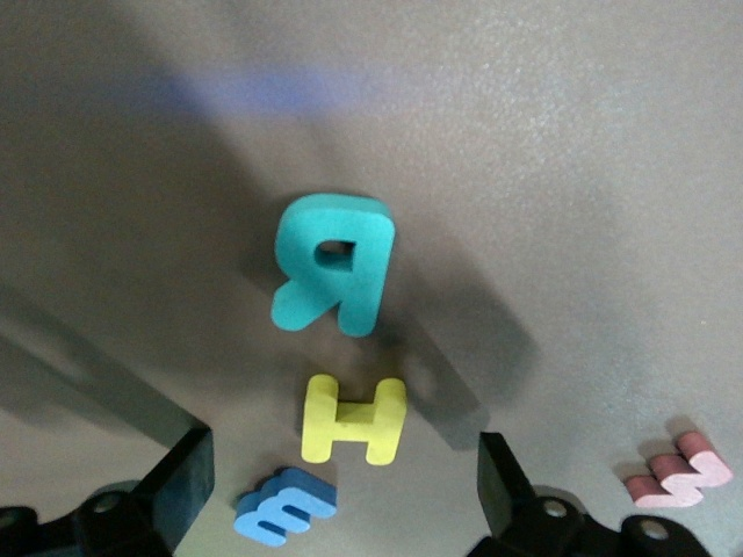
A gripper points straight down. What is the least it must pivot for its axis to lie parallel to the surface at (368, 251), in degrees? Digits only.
89

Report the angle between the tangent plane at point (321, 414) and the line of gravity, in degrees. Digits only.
83

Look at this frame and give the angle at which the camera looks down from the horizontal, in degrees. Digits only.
57

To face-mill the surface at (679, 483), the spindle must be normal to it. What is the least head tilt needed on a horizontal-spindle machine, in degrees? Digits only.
88

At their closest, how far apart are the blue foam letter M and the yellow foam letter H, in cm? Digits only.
2.2

